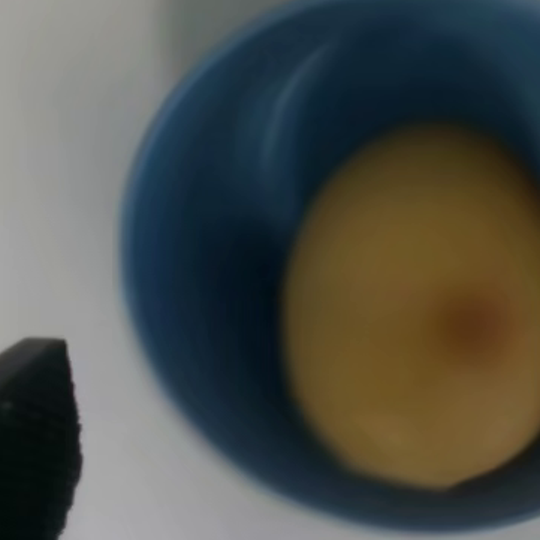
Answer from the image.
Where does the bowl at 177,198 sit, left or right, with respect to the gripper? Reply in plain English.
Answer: With the gripper as reference, the bowl at 177,198 sits to the left.
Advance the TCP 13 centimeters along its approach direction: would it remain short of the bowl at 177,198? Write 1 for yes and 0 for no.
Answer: 0
